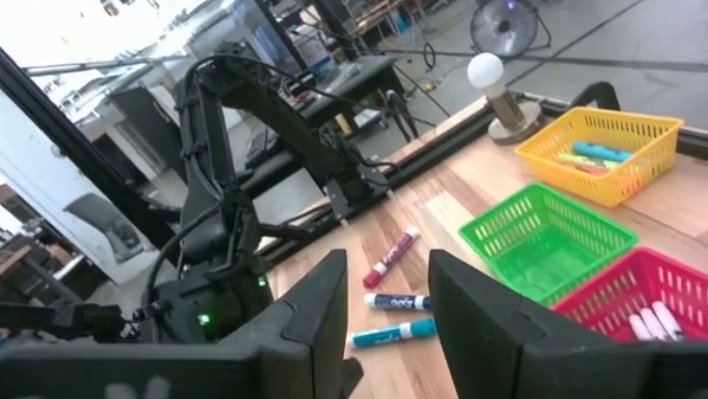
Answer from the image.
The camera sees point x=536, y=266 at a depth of 42.2 centimeters.
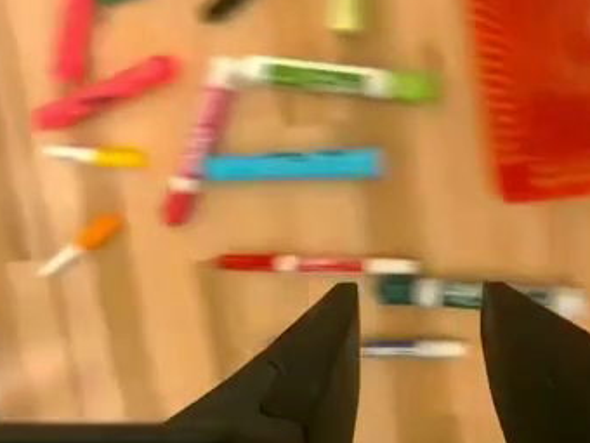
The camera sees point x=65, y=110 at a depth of 41.1 centimeters.
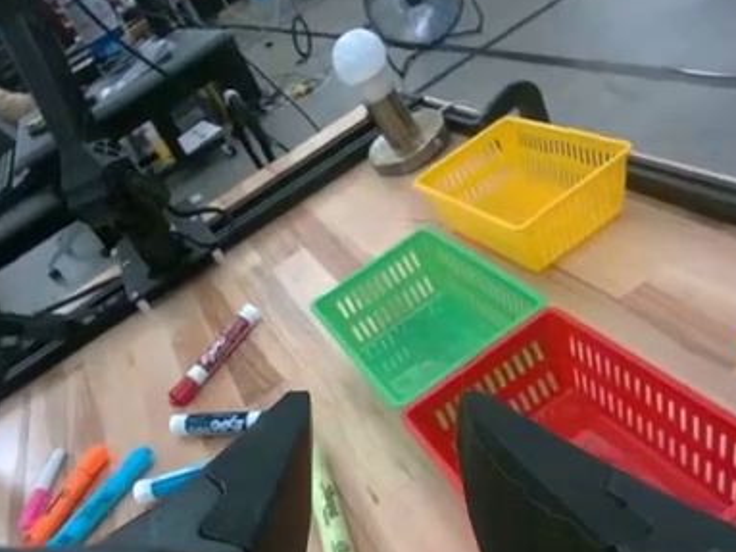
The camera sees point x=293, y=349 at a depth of 54.2 centimeters.
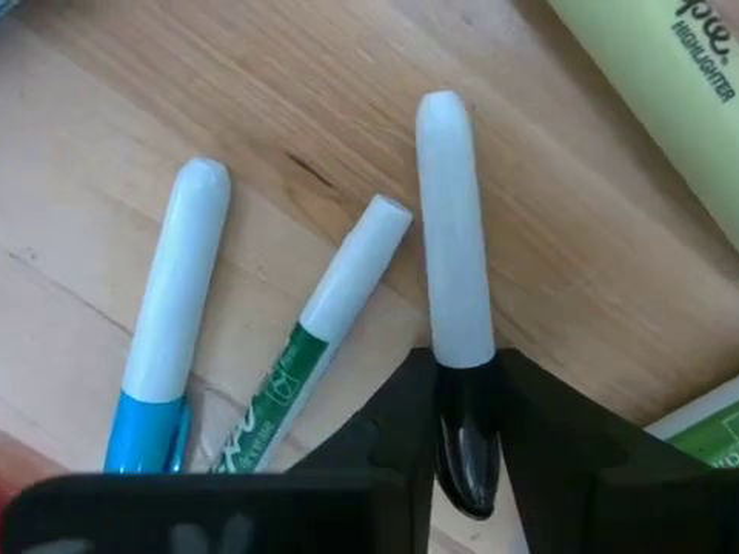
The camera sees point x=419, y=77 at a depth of 9.2 centimeters.
